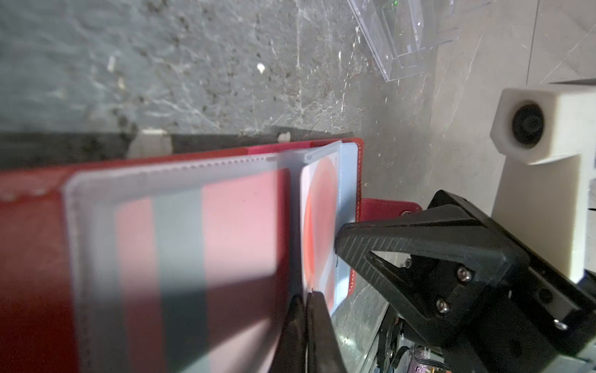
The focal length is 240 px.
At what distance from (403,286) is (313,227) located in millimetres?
76

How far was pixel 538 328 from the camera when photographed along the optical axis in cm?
10.4

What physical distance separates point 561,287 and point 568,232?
0.078 feet

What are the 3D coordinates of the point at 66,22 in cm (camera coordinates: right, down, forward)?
(-4.1, -2.7, 4.3)

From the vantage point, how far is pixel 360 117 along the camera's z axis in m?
0.167

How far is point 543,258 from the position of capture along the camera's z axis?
0.385ft

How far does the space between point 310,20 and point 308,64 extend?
0.017m

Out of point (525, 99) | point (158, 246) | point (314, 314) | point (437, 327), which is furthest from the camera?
point (437, 327)

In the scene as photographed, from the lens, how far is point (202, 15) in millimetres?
63

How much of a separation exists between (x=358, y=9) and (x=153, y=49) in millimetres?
129

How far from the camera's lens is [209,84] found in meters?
0.067

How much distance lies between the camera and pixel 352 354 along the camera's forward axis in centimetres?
22.1

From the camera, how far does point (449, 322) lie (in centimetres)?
12.8

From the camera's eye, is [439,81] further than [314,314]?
Yes

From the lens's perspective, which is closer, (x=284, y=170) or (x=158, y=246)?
(x=158, y=246)

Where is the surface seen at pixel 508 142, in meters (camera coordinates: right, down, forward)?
(0.108, -0.021, 0.117)

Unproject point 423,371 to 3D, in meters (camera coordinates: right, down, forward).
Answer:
(0.315, 0.431, 0.606)

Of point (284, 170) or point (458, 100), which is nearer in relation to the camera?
point (284, 170)

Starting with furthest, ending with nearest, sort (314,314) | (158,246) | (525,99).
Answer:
1. (525,99)
2. (314,314)
3. (158,246)

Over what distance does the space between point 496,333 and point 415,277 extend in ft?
0.142

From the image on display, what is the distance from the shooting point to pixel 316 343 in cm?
6.9

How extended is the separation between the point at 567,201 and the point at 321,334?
0.122m

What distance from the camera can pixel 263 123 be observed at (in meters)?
0.087
